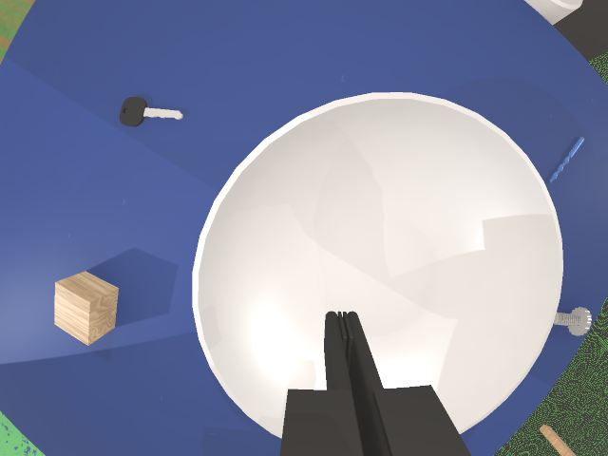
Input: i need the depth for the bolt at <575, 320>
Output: 6.7 inches
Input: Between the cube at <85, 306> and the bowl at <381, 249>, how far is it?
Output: 7.7 inches
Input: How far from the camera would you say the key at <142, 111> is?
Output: 7.1 inches
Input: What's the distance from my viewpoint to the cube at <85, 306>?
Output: 6.4 inches
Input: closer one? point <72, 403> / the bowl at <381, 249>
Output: the bowl at <381, 249>
